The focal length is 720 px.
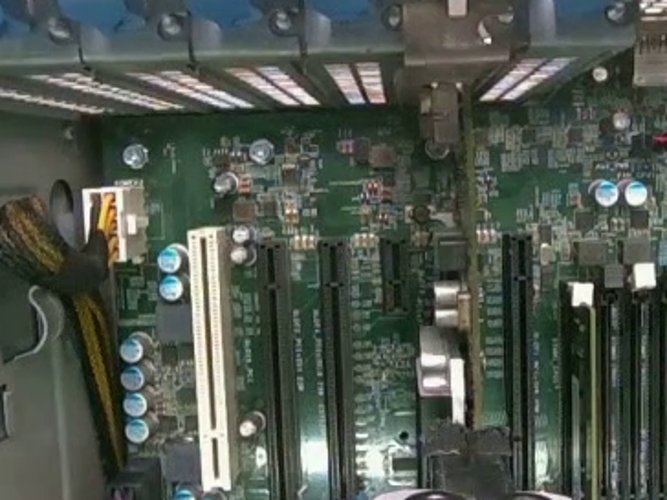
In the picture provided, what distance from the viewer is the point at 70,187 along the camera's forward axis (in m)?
0.241

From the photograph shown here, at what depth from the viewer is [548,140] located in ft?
0.775

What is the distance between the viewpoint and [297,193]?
0.246 m

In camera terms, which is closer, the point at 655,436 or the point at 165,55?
the point at 165,55

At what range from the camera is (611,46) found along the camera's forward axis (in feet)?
0.427

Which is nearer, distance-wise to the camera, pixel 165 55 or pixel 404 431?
pixel 165 55

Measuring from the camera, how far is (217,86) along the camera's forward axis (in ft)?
0.588

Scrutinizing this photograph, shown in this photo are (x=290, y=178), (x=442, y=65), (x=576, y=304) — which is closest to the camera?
(x=442, y=65)

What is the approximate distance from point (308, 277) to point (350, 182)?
35 mm

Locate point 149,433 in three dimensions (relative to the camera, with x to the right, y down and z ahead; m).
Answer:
(-0.062, 0.062, 0.254)

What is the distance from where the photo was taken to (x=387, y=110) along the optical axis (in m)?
0.240

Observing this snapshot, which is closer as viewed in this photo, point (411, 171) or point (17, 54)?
point (17, 54)

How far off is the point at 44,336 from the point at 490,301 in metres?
0.136

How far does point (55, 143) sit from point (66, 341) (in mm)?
61

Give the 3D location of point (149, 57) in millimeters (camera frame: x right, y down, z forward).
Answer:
(-34, -36, 137)

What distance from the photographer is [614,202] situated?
235 millimetres

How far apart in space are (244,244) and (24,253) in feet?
0.237

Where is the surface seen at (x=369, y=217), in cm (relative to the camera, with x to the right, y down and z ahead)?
(1.2, -1.1, 24.5)

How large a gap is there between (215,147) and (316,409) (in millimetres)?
95

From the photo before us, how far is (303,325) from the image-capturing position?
0.250 m

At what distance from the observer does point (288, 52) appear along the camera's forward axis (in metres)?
0.135

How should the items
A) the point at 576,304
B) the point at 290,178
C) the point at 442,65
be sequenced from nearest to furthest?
the point at 442,65 < the point at 576,304 < the point at 290,178

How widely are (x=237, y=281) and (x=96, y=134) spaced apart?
0.068 m
